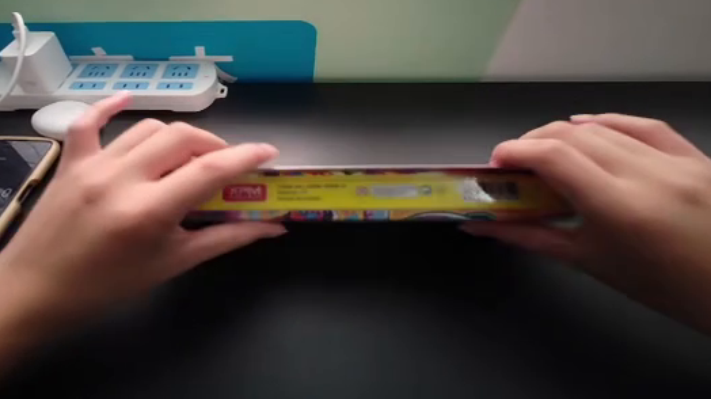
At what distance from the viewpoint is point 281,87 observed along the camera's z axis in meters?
0.451

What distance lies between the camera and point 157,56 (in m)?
0.386

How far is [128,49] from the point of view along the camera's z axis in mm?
373

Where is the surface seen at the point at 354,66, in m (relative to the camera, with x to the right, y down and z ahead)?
(0.005, -0.176, 0.424)

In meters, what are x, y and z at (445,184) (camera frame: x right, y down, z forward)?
(0.047, -0.012, 0.252)

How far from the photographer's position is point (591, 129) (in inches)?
9.01

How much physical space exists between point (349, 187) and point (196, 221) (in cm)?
8.8

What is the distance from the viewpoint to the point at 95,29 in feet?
1.134

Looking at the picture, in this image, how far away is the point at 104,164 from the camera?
185 millimetres

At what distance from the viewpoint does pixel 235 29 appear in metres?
0.370

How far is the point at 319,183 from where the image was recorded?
0.802 feet

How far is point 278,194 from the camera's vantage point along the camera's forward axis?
24.1cm

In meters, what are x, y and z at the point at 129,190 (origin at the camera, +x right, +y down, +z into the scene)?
(-0.096, -0.002, 0.178)
